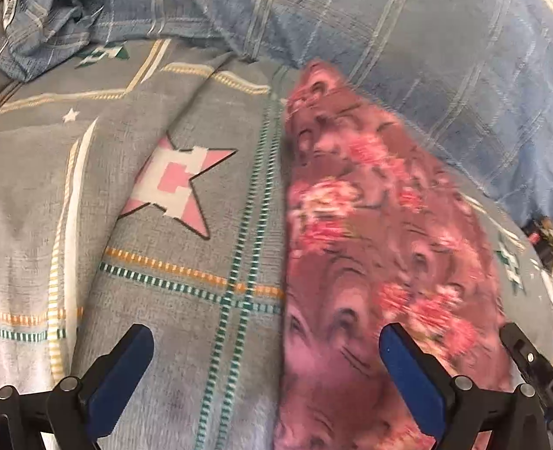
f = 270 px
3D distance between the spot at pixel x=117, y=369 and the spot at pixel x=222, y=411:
6.5 cm
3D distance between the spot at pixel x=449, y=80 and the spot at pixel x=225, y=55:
31.2 cm
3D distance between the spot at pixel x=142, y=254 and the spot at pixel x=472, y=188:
48.2 cm
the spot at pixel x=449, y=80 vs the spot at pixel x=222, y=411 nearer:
The spot at pixel x=222, y=411
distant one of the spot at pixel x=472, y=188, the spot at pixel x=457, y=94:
The spot at pixel x=472, y=188
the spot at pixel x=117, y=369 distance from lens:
6.5 cm
